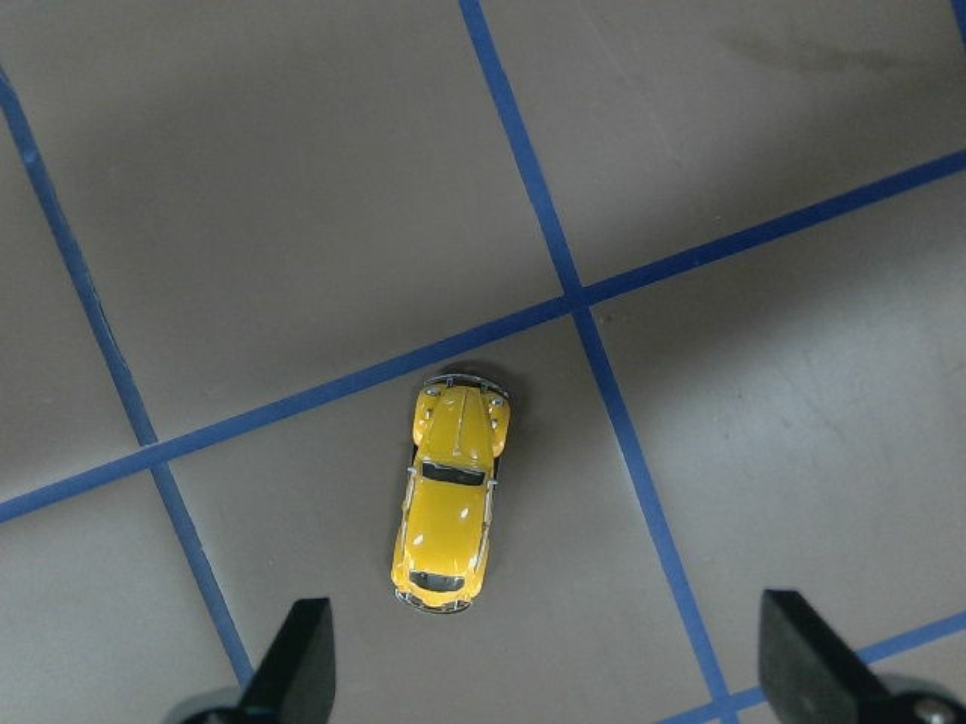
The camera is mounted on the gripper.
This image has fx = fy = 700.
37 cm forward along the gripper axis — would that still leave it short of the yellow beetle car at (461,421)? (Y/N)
N
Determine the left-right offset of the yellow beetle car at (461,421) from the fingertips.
left: 0.025 m
